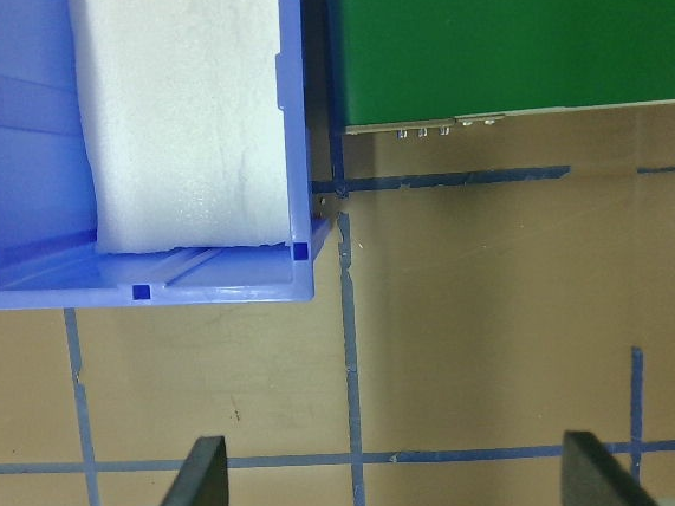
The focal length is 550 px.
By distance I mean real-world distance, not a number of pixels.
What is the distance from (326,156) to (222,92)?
9.4 centimetres

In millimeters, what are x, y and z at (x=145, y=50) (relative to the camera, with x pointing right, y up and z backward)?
(-141, 149, -406)

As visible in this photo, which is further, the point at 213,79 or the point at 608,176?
the point at 608,176

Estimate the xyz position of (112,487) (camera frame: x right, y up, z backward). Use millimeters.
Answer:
(-203, -213, -500)

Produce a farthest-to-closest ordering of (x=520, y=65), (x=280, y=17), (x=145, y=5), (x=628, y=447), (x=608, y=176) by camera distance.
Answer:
(x=628, y=447)
(x=608, y=176)
(x=145, y=5)
(x=520, y=65)
(x=280, y=17)

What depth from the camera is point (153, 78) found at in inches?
16.07

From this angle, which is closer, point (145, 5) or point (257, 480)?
point (145, 5)

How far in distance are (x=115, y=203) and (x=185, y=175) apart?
0.059 metres

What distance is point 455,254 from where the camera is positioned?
451mm

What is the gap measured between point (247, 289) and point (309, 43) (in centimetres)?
21.5

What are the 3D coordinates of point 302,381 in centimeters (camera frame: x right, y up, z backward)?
(-3.1, -11.1, -47.5)

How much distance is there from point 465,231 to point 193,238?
0.217 metres

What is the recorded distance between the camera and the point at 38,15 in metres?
0.376

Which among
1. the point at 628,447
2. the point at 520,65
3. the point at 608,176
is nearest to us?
the point at 520,65

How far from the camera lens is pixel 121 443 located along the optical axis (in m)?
0.493

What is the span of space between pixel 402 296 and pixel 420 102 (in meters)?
0.167

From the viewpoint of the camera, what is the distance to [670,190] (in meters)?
0.434

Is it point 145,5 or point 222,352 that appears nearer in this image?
point 145,5

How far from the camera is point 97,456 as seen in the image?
49.6cm

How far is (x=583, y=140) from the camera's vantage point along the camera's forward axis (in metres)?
0.431

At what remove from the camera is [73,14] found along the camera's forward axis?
405 millimetres

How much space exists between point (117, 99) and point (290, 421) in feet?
0.976

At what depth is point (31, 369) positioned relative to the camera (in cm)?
48.6
